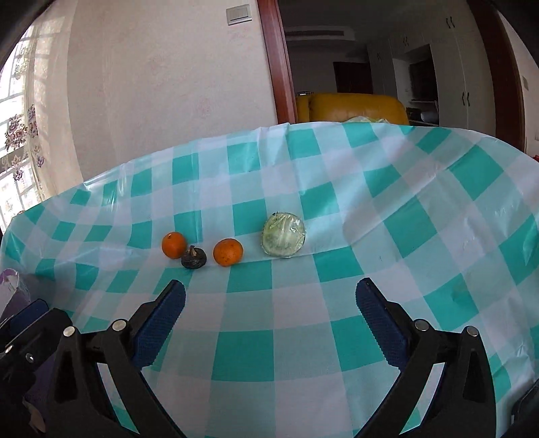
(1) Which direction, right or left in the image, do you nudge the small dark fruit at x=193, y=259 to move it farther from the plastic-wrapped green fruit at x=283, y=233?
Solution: Left.
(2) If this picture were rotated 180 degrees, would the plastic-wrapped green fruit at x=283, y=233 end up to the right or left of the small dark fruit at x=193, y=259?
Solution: Left.
